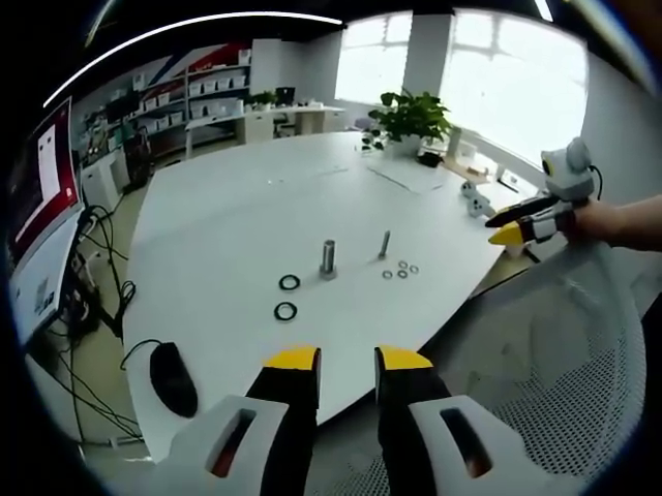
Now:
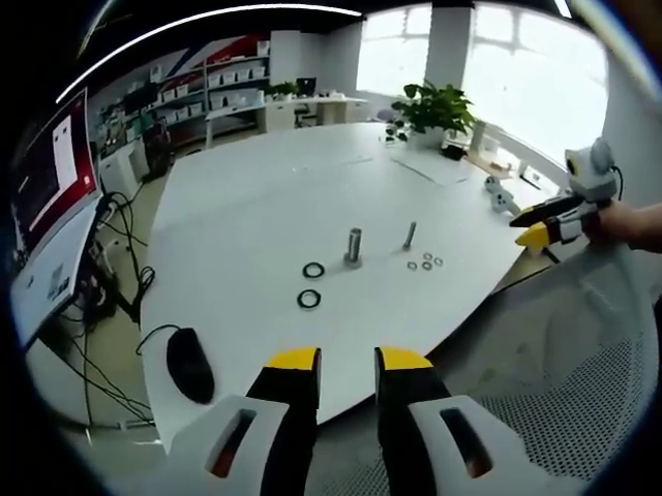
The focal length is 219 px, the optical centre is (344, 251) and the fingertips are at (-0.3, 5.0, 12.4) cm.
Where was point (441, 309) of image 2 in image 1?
[418, 316]
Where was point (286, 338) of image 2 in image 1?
[264, 350]
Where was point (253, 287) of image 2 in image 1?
[231, 301]
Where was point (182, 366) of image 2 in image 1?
[165, 380]
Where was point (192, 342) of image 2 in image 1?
[174, 357]
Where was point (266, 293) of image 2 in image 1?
[244, 307]
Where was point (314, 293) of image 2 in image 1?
[290, 305]
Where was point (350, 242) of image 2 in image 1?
[324, 253]
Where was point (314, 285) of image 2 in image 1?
[290, 298]
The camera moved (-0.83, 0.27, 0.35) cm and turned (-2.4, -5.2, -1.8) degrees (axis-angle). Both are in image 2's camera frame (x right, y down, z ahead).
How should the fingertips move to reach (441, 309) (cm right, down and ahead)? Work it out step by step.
Same point in image 1: (418, 316)
Lens distortion: small
Corrected for the turn = (418, 316) rotated by (2.4, 5.2, 1.8) degrees = (438, 311)
Shift in x = 438 - 441 = -3 px, too small to triangulate
Depth ≈ 31.4 cm
Right of the camera ≈ 15.3 cm
Down from the camera ≈ 9.2 cm
From the fingertips = (right, down, depth) - fingertips = (15.3, 9.2, 31.4) - (-0.3, 5.0, 12.4) = (15.6, 4.2, 19.0) cm
Would closing now pinch that exact spot? no
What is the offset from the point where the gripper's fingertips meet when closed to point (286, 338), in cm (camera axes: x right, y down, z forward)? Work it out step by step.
Same point in image 1: (264, 350)
Lens distortion: too large to triangulate
Depth ≈ 27.1 cm
Right of the camera ≈ -7.8 cm
Down from the camera ≈ 11.7 cm
From the fingertips = (right, down, depth) - fingertips = (-7.8, 11.7, 27.1) - (-0.3, 5.0, 12.4) = (-7.5, 6.7, 14.7) cm
Would closing now pinch that exact spot? no
